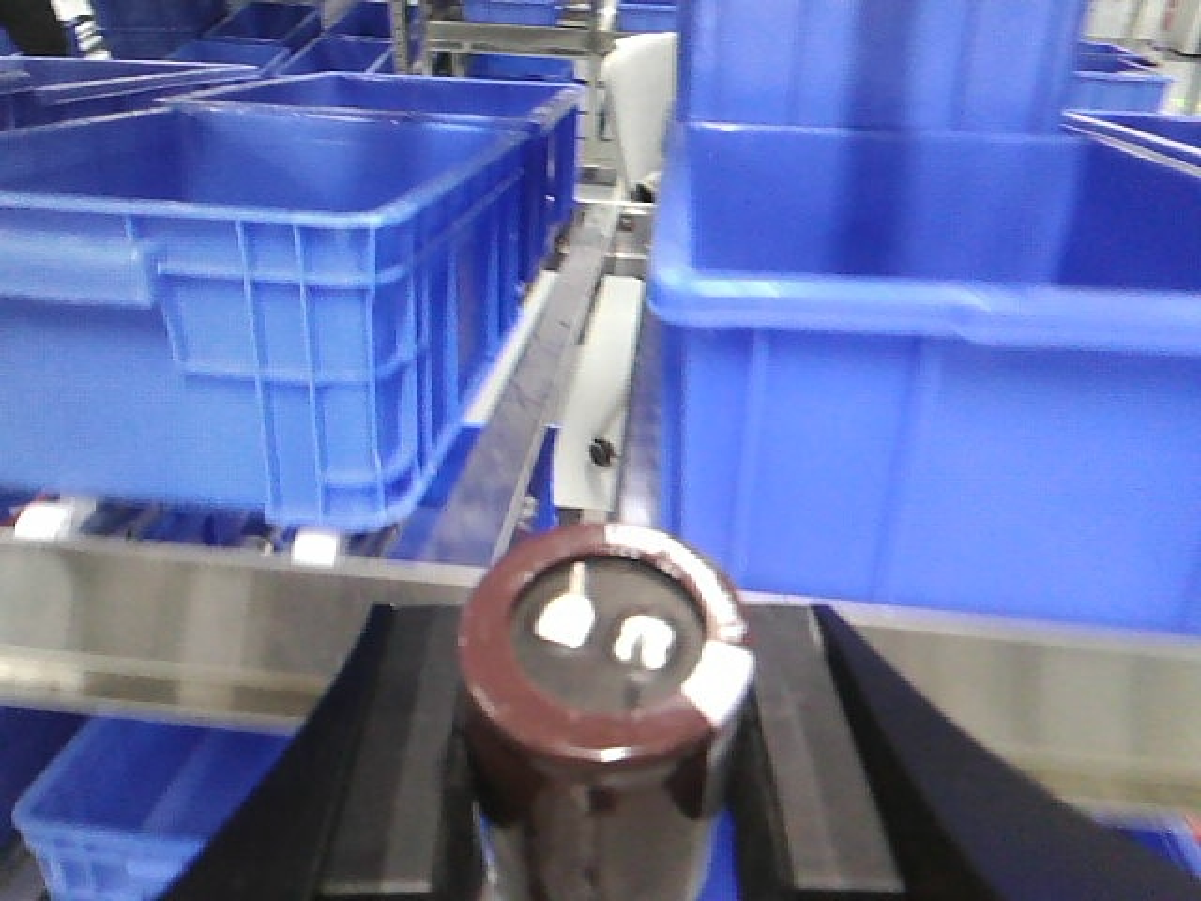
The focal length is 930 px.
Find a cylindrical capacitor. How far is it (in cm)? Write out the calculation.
Pixel: (607, 661)
Endpoints: (468, 712), (738, 712)
Span in the image = 738 - 468 = 270 px
Actual span ≈ 2.4 cm
Distance = focal length · actual span / span in the image = 930 · 2.4 / 270 = 8.3 cm
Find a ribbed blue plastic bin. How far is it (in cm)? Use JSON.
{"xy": [276, 301], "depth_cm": 42.0}
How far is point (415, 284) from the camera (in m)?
0.451
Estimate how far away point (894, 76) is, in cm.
74.5
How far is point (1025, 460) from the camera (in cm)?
37.8
